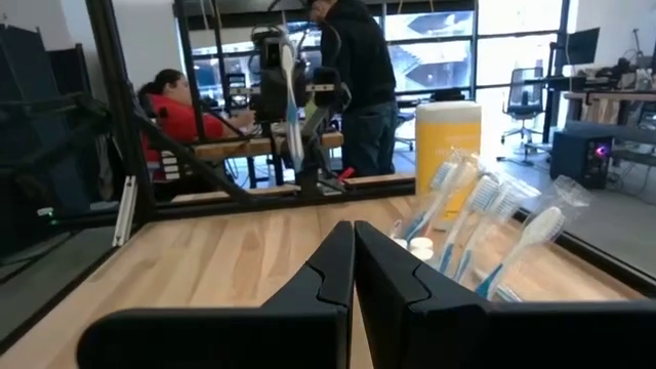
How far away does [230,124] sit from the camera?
1.829 m

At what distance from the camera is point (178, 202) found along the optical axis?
77.1 cm

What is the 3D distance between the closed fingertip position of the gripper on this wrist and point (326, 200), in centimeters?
62.6

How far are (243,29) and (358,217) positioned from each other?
145.92 inches

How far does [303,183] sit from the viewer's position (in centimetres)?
73.9

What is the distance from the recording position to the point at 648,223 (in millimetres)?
2186

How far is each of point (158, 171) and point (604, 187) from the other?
11.262ft

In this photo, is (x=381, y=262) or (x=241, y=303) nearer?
(x=381, y=262)

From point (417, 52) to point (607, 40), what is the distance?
2015 millimetres

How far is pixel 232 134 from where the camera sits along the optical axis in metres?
1.843

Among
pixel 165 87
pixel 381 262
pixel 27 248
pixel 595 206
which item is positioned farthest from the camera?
pixel 595 206

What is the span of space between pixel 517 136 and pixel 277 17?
3.309 metres

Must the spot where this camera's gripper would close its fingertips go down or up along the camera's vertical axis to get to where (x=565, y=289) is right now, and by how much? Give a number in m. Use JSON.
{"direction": "down", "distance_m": 0.111}

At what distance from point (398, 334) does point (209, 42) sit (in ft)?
13.707

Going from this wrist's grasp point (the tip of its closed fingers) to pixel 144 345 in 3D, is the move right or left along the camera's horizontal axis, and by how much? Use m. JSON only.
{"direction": "left", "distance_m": 0.030}

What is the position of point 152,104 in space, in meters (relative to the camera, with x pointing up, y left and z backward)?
(0.417, 0.941, -1.795)

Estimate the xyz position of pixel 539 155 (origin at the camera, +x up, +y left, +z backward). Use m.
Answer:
(0.290, -2.394, -3.714)

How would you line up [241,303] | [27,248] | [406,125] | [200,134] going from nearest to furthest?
1. [241,303]
2. [27,248]
3. [200,134]
4. [406,125]

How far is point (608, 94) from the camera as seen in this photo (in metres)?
2.844

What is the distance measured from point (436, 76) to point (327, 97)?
441.9 centimetres

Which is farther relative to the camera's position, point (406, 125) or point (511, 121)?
point (511, 121)

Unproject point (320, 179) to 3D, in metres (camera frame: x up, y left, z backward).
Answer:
(0.003, 0.013, -0.754)

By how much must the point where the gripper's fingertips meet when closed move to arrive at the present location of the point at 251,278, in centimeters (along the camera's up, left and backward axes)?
(-12.0, 11.7, -36.6)

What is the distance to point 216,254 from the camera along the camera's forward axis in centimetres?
55.2

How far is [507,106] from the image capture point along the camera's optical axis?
441.5 cm

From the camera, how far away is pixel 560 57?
353.2cm

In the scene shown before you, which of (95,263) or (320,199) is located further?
(320,199)
